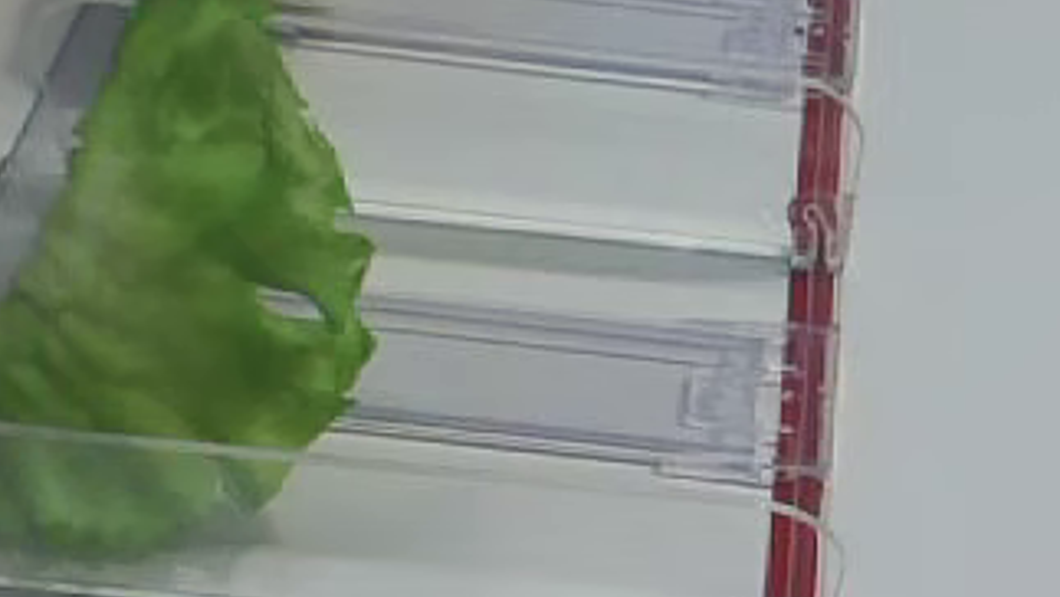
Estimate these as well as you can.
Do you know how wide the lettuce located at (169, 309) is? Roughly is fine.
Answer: around 6 cm
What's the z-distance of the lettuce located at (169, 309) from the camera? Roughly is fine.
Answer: around 29 cm
